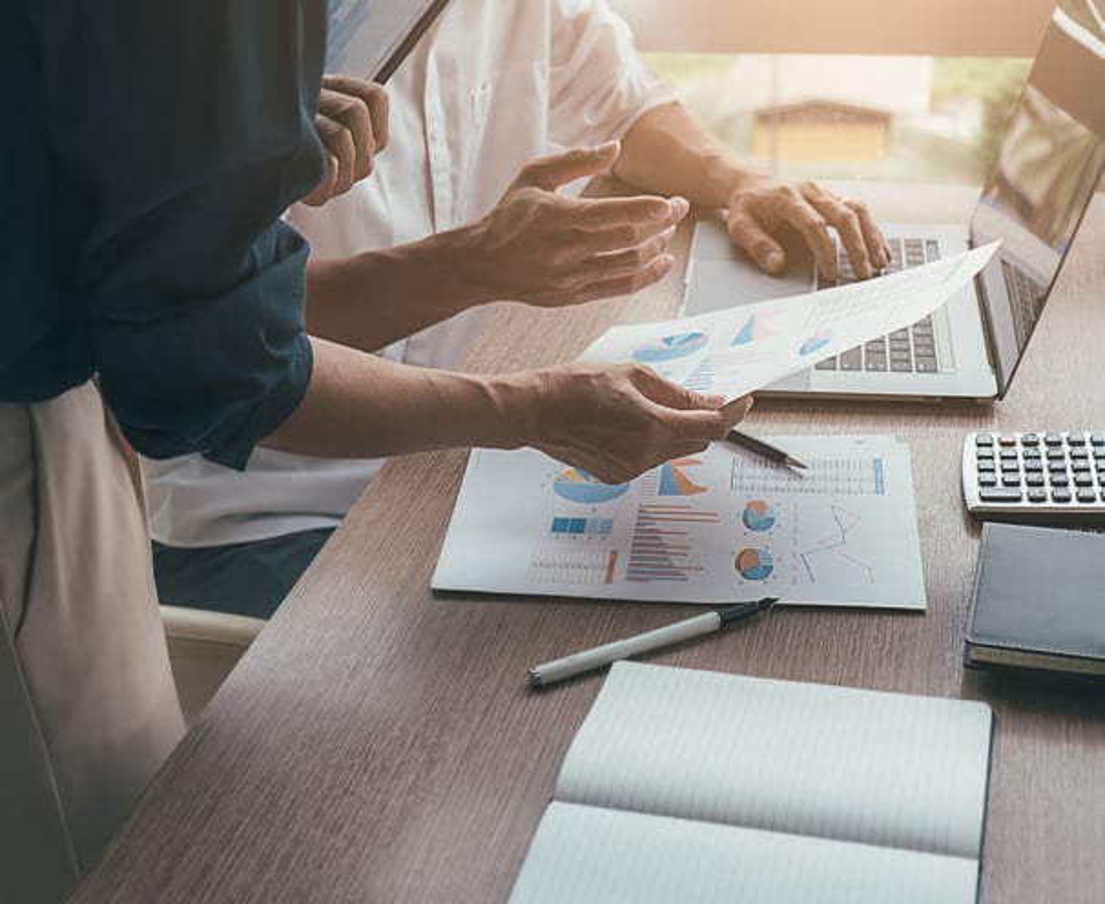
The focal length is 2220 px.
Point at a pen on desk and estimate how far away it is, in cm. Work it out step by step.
Pixel: (646, 642)
Edges: (529, 678), (777, 600)
Apparent size = √((777 − 529)² + (678 − 600)²) = 260 px
True size ≈ 14.8 cm
Depth = focal length × true size ÷ apparent size = 2220 × 14.8 ÷ 260 = 126.4 cm
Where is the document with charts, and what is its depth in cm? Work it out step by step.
Pixel: (695, 527)
Edges: (447, 534), (914, 523)
Apparent size = √((914 − 447)² + (534 − 523)²) = 467 px
True size ≈ 28.8 cm
Depth = focal length × true size ÷ apparent size = 2220 × 28.8 ÷ 467 = 136.9 cm
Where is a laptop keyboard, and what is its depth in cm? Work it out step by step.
Pixel: (898, 341)
Edges: (885, 370), (898, 239)
Apparent size = √((898 − 885)² + (370 − 239)²) = 132 px
True size ≈ 9.3 cm
Depth = focal length × true size ÷ apparent size = 2220 × 9.3 ÷ 132 = 156.4 cm
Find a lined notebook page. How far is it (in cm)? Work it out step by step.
Pixel: (784, 757)
Edges: (577, 735), (985, 779)
Apparent size = √((985 − 577)² + (779 − 735)²) = 410 px
True size ≈ 21.8 cm
Depth = focal length × true size ÷ apparent size = 2220 × 21.8 ÷ 410 = 118.0 cm
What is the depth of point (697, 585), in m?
1.31
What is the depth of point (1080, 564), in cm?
125.8
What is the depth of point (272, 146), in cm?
117.2
